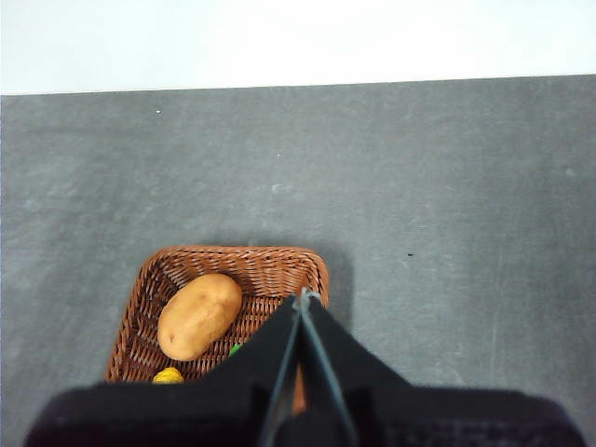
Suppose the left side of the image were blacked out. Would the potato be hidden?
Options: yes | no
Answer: yes
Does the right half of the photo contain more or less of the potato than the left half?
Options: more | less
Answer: less
